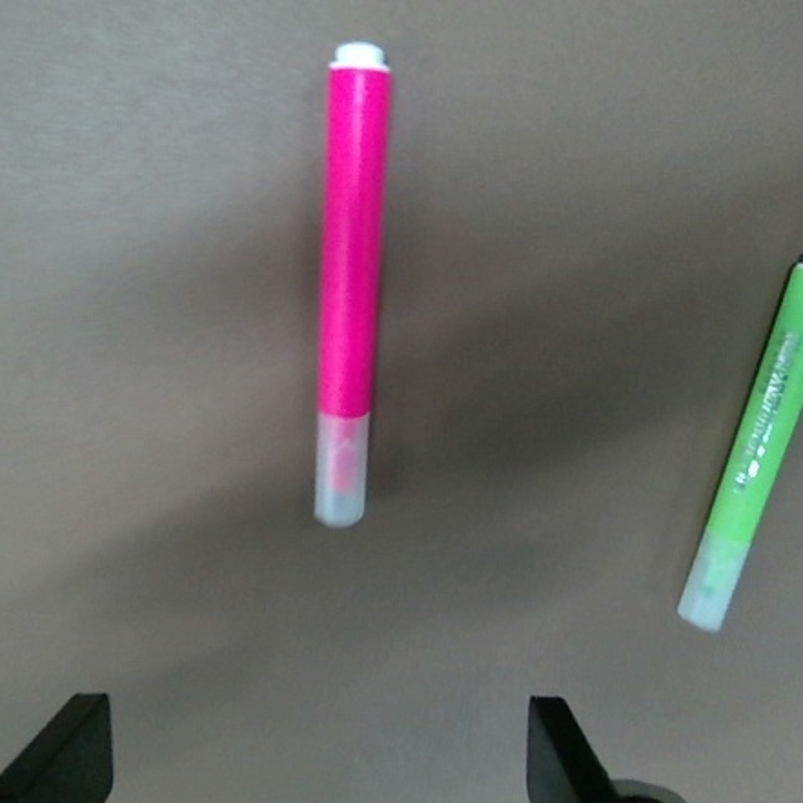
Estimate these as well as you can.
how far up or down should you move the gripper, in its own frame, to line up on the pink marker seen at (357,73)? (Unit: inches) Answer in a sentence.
Viewed through the wrist-mounted camera, the pink marker is displaced vertically from the gripper's boresight by 6.0 inches up.
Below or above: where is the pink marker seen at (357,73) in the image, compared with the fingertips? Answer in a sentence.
The pink marker seen at (357,73) appears above the fingertips in the image.
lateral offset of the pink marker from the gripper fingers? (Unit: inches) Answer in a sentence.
I need to move sideways to line up with the pink marker, and the move is 0.3 inches to the right.
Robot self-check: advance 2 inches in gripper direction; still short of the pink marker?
no
